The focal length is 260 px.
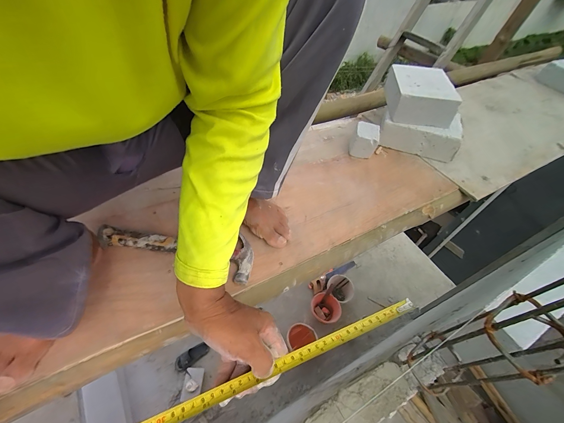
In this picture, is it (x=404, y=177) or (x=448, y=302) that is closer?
(x=404, y=177)

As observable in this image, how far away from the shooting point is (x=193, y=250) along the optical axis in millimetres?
264

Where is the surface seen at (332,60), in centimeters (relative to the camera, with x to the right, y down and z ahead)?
(5.9, -17.6, 30.0)

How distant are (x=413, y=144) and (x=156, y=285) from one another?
0.71 metres

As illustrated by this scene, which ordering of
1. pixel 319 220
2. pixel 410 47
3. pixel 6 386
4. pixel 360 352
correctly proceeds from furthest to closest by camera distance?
1. pixel 360 352
2. pixel 410 47
3. pixel 319 220
4. pixel 6 386

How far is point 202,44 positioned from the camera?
192 mm

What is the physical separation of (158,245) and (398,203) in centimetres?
50.7

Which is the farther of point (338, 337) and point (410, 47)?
point (410, 47)

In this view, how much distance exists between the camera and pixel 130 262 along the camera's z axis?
0.46 metres

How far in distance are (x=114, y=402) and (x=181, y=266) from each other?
198.3cm

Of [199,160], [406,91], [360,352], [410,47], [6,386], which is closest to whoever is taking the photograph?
[199,160]

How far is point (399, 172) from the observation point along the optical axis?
0.68m

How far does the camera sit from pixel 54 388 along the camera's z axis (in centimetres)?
36.6

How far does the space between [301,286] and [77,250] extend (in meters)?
2.19

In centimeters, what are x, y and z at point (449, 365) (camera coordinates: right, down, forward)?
(35.1, 32.3, 53.7)

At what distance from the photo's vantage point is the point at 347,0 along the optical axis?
0.25m

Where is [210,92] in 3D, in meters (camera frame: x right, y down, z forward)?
(-0.061, -0.102, 0.220)

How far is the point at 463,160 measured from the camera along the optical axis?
72.4 centimetres

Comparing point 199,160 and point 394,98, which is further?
point 394,98

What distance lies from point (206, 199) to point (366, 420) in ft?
1.71

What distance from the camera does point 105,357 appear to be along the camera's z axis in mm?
369

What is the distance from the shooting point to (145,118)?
0.702ft

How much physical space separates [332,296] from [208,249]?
217.5 centimetres
